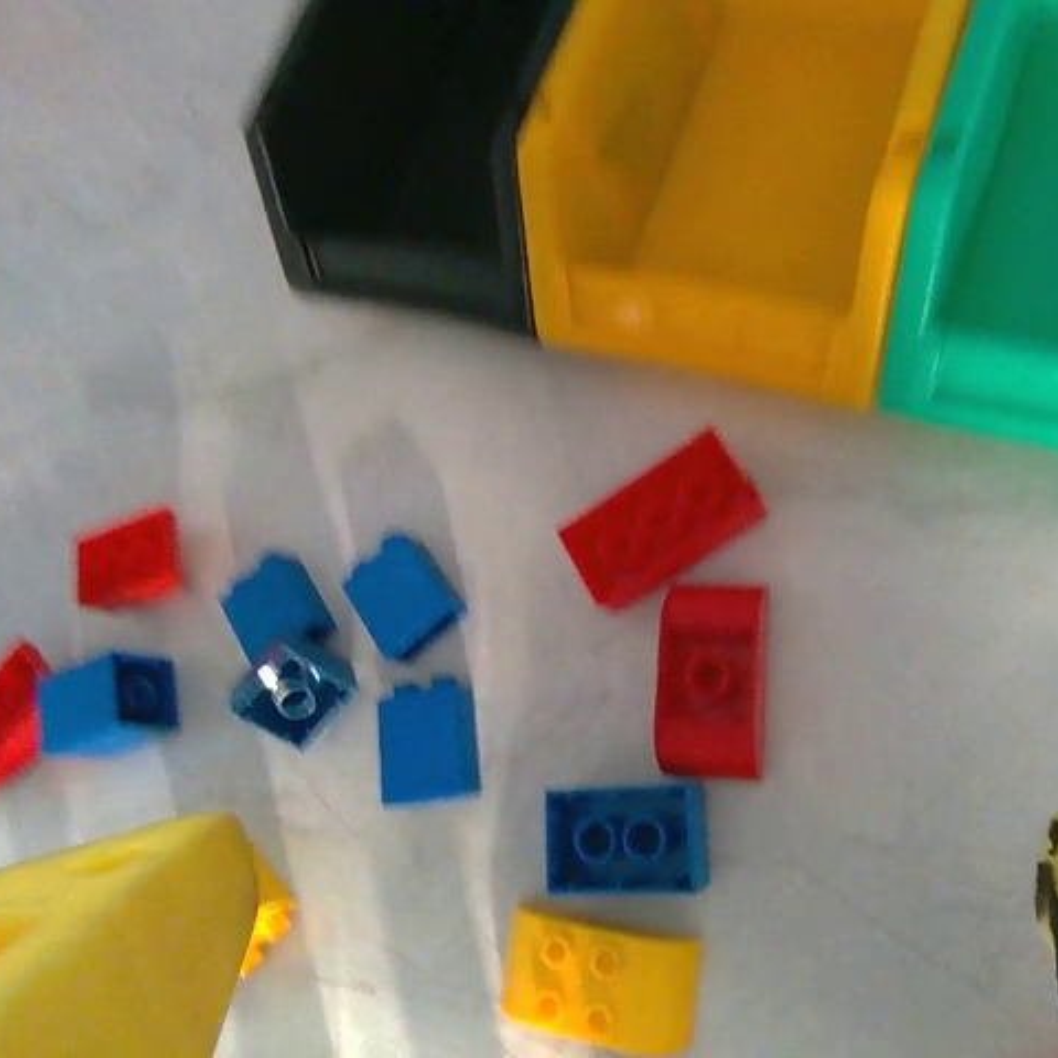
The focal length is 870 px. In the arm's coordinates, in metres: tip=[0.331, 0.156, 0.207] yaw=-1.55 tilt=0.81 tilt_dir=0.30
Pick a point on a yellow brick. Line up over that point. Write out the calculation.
Yellow brick: at (600, 986)
Going straight down, the gripper lands at: (817, 827)
Offset right in the image: about -0.066 m
Offset up in the image: about -0.045 m
Image right, in the arm's axes = (cos(yaw), sin(yaw)) = (cos(-1.55), sin(-1.55)) = (0.021, -1.000)
Image up, in the arm's axes = (-sin(yaw), cos(yaw)) = (1.000, 0.021)
Move = offset right * image right + offset up * image up = -0.066 * (0.021, -1.000) + (-0.045) * (1.000, 0.021) = (-0.046, 0.065) m
New position = tip + move = (0.331, 0.156) + (-0.046, 0.065) = (0.285, 0.221) m
Distance to move = sqrt((-0.046)^2 + 0.065^2) = 0.080 m
Lined up before moving (within 0.02 m)? 0.080 >= 0.02, so no
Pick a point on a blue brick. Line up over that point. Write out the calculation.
Blue brick: at (624, 838)
Going straight down, the gripper lands at: (817, 827)
Offset right in the image: about -0.057 m
Offset up in the image: about -0.002 m
Image right, in the arm's axes = (cos(yaw), sin(yaw)) = (cos(-1.55), sin(-1.55)) = (0.021, -1.000)
Image up, in the arm's axes = (-sin(yaw), cos(yaw)) = (1.000, 0.021)
Move = offset right * image right + offset up * image up = -0.057 * (0.021, -1.000) + (-0.002) * (1.000, 0.021) = (-0.003, 0.057) m
New position = tip + move = (0.331, 0.156) + (-0.003, 0.057) = (0.328, 0.213) m
Distance to move = sqrt((-0.003)^2 + 0.057^2) = 0.057 m
Lined up before moving (within 0.02 m)? 0.057 >= 0.02, so no
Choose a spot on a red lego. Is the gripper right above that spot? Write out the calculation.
Red lego: at (693, 501)
Going straight down, the gripper lands at: (817, 827)
Offset right in the image: about -0.031 m
Offset up in the image: about 0.104 m
Image right, in the arm's axes = (cos(yaw), sin(yaw)) = (cos(-1.55), sin(-1.55)) = (0.021, -1.000)
Image up, in the arm's axes = (-sin(yaw), cos(yaw)) = (1.000, 0.021)
Move = offset right * image right + offset up * image up = -0.031 * (0.021, -1.000) + 0.104 * (1.000, 0.021) = (0.103, 0.033) m
New position = tip + move = (0.331, 0.156) + (0.103, 0.033) = (0.434, 0.189) m
Distance to move = sqrt(0.103^2 + 0.033^2) = 0.108 m
Lined up (within 0.02 m)? 0.108 >= 0.02, so no
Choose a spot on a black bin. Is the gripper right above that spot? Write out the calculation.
Black bin: at (384, 126)
Going straight down, the gripper lands at: (817, 827)
Offset right in the image: about -0.156 m
Offset up in the image: about 0.283 m
Image right, in the arm's axes = (cos(yaw), sin(yaw)) = (cos(-1.55), sin(-1.55)) = (0.021, -1.000)
Image up, in the arm's axes = (-sin(yaw), cos(yaw)) = (1.000, 0.021)
Move = offset right * image right + offset up * image up = -0.156 * (0.021, -1.000) + 0.283 * (1.000, 0.021) = (0.280, 0.162) m
New position = tip + move = (0.331, 0.156) + (0.280, 0.162) = (0.611, 0.318) m
Distance to move = sqrt(0.280^2 + 0.162^2) = 0.323 m
Lined up (within 0.02 m)? 0.323 >= 0.02, so no
